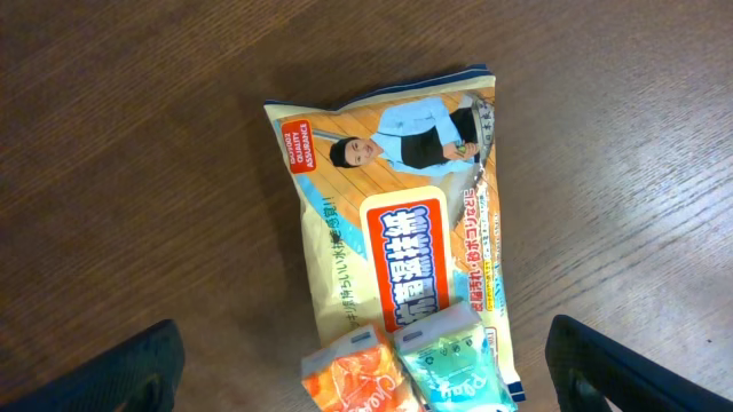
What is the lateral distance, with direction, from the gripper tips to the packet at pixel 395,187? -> That's 1.6cm to the right.
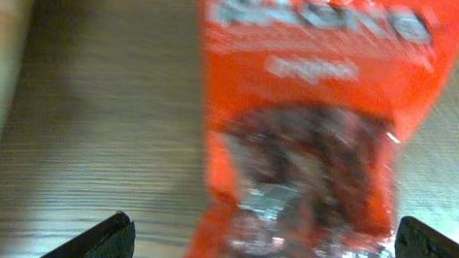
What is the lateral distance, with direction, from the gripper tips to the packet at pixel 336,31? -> That's 3.2cm to the right.
